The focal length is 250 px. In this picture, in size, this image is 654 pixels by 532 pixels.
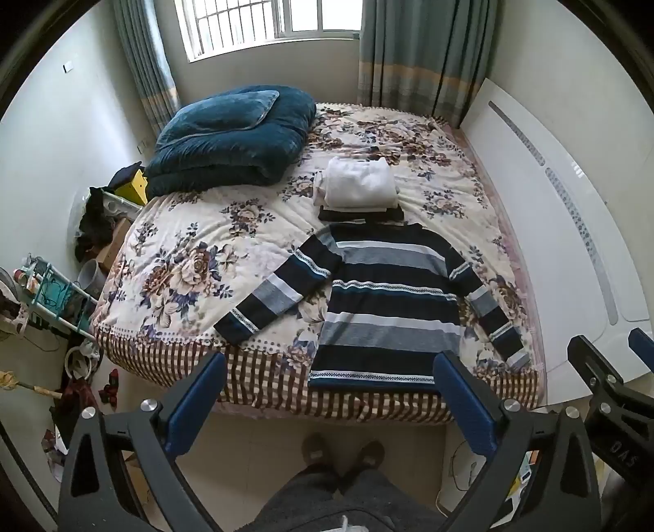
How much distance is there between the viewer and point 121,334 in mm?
765

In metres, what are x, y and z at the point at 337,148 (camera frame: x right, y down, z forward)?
(0.042, -0.764, 1.308)

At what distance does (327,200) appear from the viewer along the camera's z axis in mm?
1003

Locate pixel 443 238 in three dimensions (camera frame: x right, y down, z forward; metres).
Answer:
(0.503, -0.180, 1.010)

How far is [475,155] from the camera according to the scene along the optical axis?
1.409 metres

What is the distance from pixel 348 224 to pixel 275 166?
1.503ft

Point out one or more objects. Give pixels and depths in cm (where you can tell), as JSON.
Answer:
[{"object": "folded teal quilt", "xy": [233, 135], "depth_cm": 102.5}, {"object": "white headboard", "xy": [572, 229]}, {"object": "floral bedspread", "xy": [196, 254], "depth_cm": 96.6}]

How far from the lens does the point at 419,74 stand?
137.2cm

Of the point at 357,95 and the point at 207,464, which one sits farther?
the point at 357,95

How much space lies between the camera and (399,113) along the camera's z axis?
5.142 ft

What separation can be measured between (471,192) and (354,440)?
1.501 m

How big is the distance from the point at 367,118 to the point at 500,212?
1112mm

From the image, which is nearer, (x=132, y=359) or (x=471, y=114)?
(x=132, y=359)

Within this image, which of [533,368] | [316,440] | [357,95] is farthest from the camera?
[357,95]

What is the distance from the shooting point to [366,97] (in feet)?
5.339

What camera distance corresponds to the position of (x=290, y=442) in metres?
1.083

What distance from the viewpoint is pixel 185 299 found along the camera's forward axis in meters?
0.862

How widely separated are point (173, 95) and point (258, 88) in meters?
1.061
